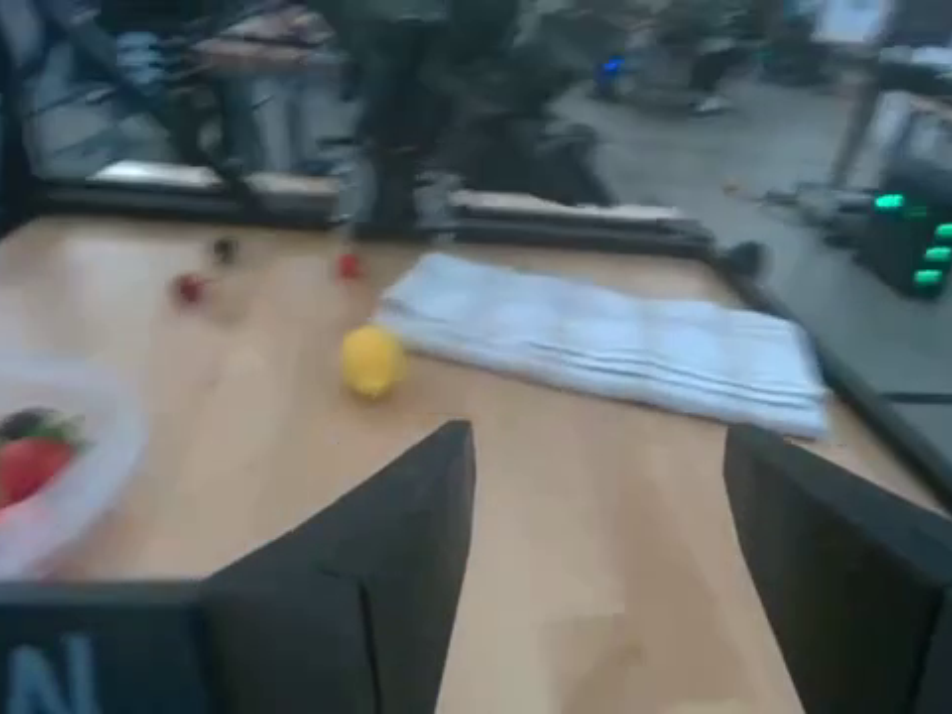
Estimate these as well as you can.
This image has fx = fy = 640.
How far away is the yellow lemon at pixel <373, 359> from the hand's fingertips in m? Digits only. 0.336
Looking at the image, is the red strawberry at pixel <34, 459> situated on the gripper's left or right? left
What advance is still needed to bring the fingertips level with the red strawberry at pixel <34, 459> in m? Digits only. 0.164
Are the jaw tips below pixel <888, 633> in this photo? no
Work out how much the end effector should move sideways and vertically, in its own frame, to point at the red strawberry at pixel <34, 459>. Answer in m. 0.240 left, then 0.095 down
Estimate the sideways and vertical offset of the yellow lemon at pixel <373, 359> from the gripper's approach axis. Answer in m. 0.112 left, then 0.099 down
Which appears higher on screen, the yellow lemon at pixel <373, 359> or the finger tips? the yellow lemon at pixel <373, 359>
